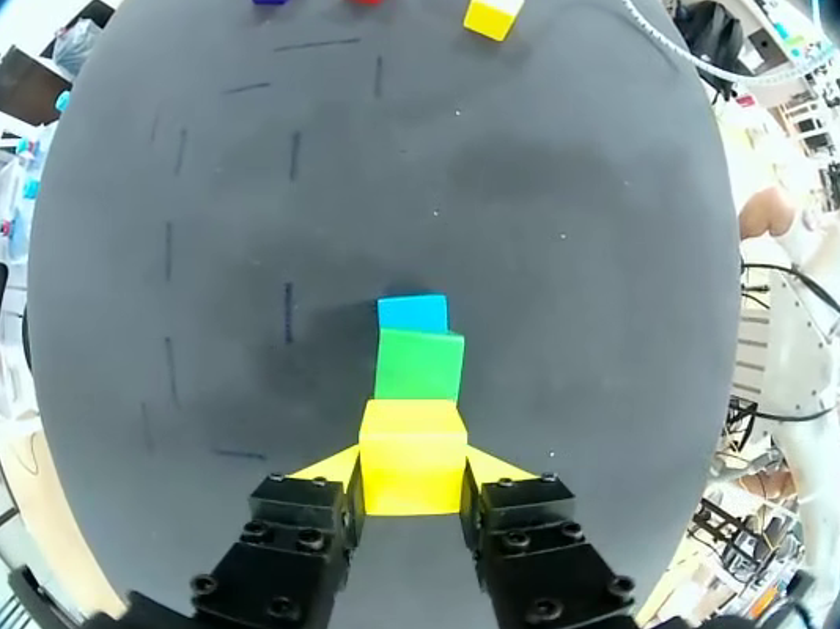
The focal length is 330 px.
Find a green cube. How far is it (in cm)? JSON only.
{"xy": [419, 365], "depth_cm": 11.7}
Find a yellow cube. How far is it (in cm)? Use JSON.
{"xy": [412, 442], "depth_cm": 9.3}
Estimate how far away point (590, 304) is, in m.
0.18
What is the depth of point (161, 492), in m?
0.17
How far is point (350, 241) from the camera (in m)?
0.17
